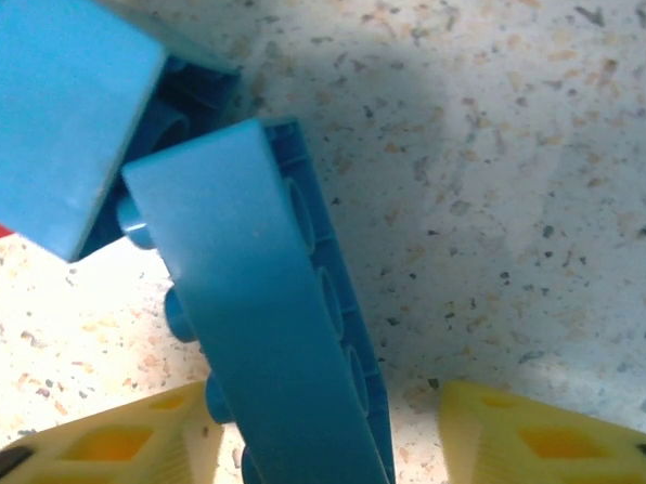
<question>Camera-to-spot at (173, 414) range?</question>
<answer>7.4 cm</answer>
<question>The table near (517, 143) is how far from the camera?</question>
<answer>7.8 cm</answer>
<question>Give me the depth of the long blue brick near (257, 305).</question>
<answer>5.7 cm</answer>
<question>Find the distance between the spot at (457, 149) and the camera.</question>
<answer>7.9 cm</answer>
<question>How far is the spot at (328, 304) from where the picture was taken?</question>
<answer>6.2 cm</answer>
